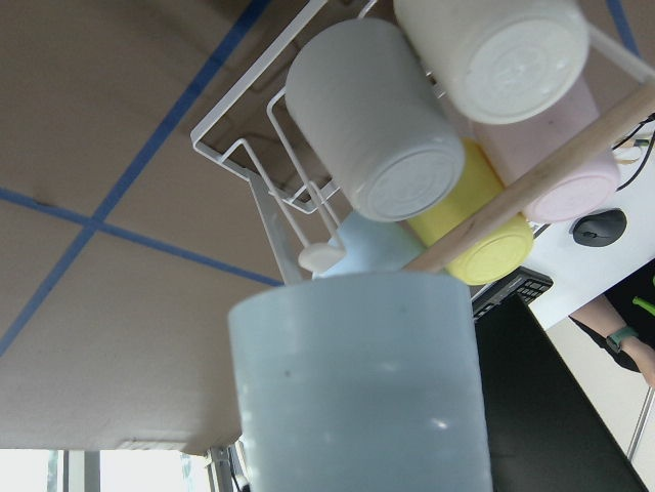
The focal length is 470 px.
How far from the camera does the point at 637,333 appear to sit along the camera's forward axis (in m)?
1.112

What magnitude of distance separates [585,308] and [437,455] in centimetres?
123.6

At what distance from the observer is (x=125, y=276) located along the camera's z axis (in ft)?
1.421

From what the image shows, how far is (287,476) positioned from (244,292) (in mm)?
406

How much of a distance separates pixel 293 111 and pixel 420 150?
84mm

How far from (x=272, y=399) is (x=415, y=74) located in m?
0.160

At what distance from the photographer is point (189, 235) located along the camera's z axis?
0.421 meters

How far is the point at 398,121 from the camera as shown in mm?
201

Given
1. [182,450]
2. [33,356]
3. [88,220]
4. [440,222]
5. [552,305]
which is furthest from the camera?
[552,305]

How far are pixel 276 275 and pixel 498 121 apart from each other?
33.2cm

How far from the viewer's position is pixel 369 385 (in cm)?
10.5

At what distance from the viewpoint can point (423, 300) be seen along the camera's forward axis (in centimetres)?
11.3

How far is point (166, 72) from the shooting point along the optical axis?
12.18 inches

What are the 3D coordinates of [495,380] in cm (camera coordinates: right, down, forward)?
(22.5, 18.3, 63.8)

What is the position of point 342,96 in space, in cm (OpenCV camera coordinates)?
(0.6, -6.8, 21.8)

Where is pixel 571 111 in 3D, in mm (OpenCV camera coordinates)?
(136, -75, 266)

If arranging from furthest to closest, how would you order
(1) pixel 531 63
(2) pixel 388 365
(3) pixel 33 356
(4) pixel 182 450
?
(4) pixel 182 450 > (3) pixel 33 356 > (1) pixel 531 63 > (2) pixel 388 365

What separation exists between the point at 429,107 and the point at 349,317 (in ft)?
0.419

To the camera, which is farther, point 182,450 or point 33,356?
point 182,450

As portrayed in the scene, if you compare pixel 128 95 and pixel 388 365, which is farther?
pixel 128 95

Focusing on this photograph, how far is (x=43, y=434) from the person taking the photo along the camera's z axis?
0.591 m

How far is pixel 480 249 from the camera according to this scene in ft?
0.926
